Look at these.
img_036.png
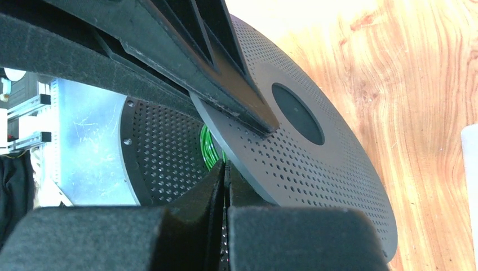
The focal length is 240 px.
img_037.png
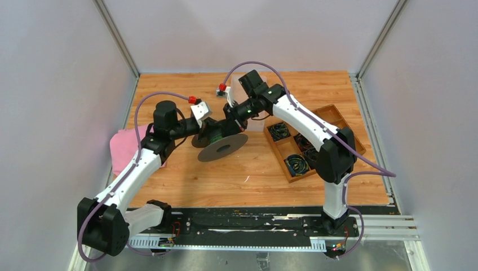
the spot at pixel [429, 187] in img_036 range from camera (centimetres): 25.5
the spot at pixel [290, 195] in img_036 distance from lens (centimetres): 9.7
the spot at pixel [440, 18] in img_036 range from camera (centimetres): 25.6
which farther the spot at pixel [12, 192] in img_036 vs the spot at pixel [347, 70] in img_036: spot at pixel [12, 192] in img_036
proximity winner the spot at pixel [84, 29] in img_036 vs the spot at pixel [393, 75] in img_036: spot at pixel [84, 29] in img_036
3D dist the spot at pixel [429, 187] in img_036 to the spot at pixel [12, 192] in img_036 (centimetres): 118.8
